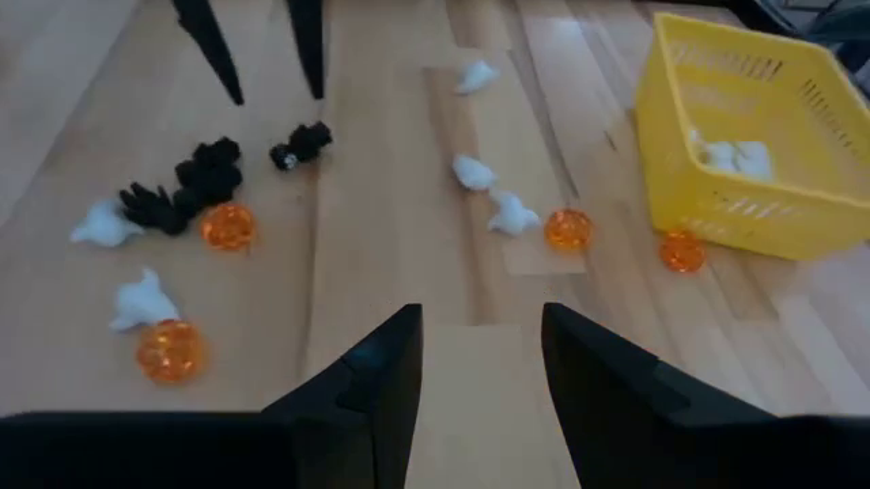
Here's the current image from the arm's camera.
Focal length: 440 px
1. What distance along the pointing axis separates the jaws from the yellow bin near <744, 86> (inches)? Number only.
9
2. For the tool to point directly at the yellow bin near <744, 86>, does it move up or down in the camera picture?
up
3. What's the remaining forward stroke to the white ghost near <143, 304> (inches)? Number only.
2
